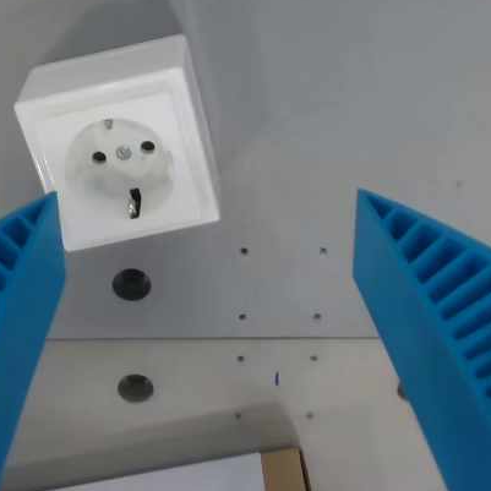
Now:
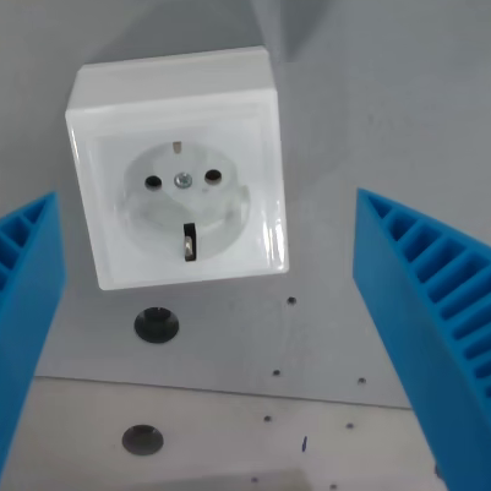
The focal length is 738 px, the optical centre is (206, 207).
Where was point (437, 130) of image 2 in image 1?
[343, 88]
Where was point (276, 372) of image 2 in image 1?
[242, 316]
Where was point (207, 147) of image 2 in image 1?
[135, 122]
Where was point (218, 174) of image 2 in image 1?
[152, 145]
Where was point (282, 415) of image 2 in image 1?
[253, 354]
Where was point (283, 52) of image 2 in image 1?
[199, 39]
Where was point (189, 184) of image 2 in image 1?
[128, 155]
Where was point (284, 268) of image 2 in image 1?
[215, 218]
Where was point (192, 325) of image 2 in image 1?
[162, 280]
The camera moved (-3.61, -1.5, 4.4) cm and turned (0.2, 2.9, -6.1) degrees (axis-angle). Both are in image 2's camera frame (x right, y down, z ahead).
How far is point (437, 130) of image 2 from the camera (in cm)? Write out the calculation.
In image 1: (343, 88)
Lens distortion: small
Corrected for the turn = (343, 88) rotated by (-0.2, -2.9, 6.1) degrees = (316, 105)
Disparity in x = 316 - 437 = -121 px
Pixels from centre = 316 - 206 = 110 px
Depth = (focal length * move right - pixels from centre * move ahead) / disparity = (738 * (-3.61) - 110 * 4.4) / (-121) = (-2664.18 - 484) / (-121) = -3148.18 / (-121) = 26.0 cm
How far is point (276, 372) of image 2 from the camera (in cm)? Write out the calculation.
In image 1: (242, 316)
Lens distortion: small
Corrected for the turn = (242, 316) rotated by (-0.2, -2.9, 6.1) degrees = (193, 320)
Disparity in x = 193 - 276 = -83 px
Pixels from centre = 193 - 206 = -13 px
Depth = (focal length * move right - pixels from centre * move ahead) / disparity = (738 * (-3.61) - (-13) * 4.4) / (-83) = (-2664.18 - (-57.2)) / (-83) = -2606.98 / (-83) = 31.4 cm
